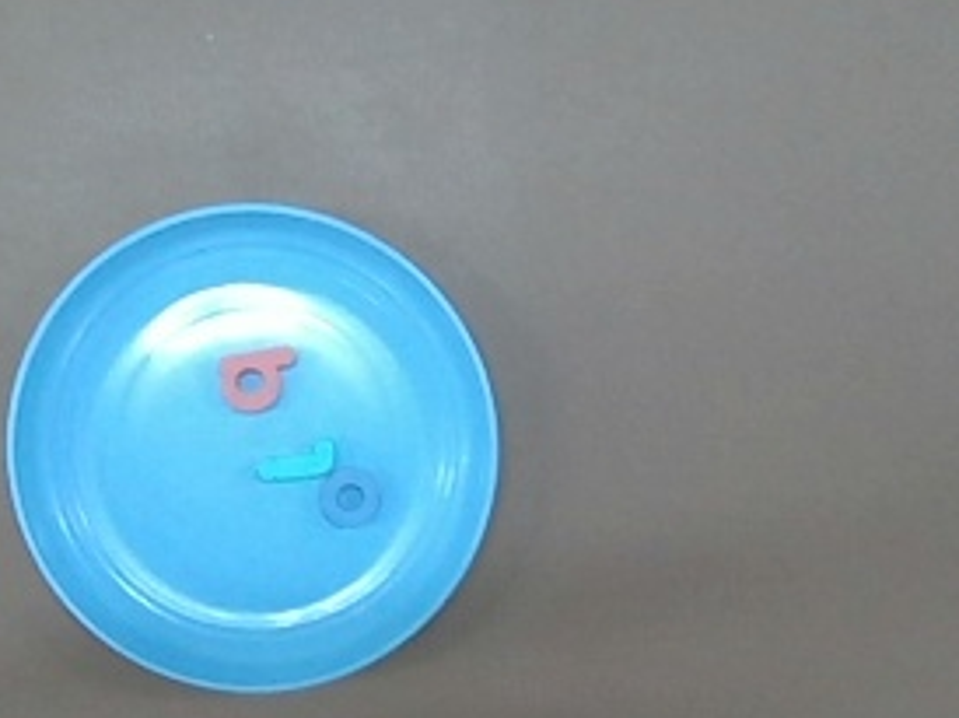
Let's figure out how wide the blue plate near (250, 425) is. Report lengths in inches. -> Roughly 8 inches.
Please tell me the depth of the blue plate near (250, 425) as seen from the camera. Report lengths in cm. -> Roughly 56 centimetres.
